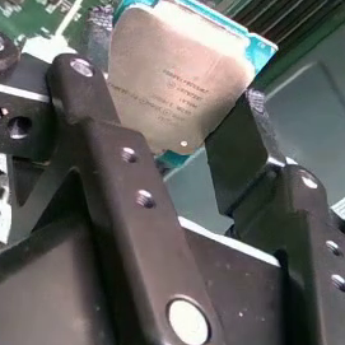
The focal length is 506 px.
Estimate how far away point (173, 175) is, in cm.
32.1
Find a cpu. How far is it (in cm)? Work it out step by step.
Position in the image: (178, 88)
Edge pixels: (111, 38), (231, 107)
Apparent span = sqrt((231 - 111)^2 + (107 - 38)^2) = 138 px
Actual span ≈ 4.2 cm
Depth = focal length * actual span / apparent span = 506 * 4.2 / 138 = 15.4 cm
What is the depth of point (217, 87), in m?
0.15
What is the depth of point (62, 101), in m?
0.10
